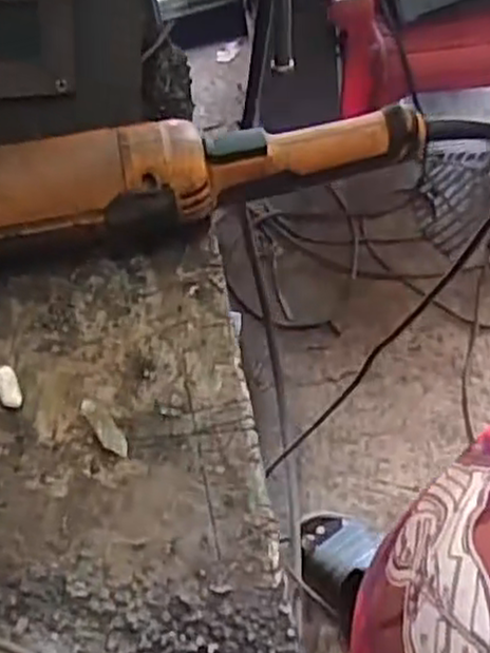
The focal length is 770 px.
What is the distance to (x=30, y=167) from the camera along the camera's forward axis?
41.5 centimetres

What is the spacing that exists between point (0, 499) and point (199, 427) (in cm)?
11.4

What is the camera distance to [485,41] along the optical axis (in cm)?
138.8

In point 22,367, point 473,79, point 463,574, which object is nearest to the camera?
point 463,574

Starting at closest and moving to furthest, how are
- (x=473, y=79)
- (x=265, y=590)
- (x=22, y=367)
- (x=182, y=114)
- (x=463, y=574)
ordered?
(x=463, y=574) → (x=265, y=590) → (x=22, y=367) → (x=182, y=114) → (x=473, y=79)

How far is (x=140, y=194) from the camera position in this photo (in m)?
0.423

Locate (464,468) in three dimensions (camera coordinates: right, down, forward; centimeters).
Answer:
(9.1, 5.9, 34.1)

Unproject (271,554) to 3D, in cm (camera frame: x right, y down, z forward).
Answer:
(1.2, 11.3, 40.1)

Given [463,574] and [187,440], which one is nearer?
[463,574]

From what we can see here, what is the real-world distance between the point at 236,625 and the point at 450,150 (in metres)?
1.260

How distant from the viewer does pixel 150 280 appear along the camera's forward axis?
0.463 metres

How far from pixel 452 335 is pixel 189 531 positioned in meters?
1.076

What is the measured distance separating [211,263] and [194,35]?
1462mm

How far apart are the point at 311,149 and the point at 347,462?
3.080ft

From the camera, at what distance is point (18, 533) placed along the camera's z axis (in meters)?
0.408

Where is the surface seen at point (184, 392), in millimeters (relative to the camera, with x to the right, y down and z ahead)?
(-35, 37, 436)

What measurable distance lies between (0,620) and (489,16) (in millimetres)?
1357

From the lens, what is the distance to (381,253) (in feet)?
4.760

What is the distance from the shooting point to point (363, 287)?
1.436m

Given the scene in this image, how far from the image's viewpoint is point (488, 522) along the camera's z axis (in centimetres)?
30.1

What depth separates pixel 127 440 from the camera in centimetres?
42.2

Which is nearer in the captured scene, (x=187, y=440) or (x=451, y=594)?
(x=451, y=594)

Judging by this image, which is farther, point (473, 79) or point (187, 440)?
point (473, 79)
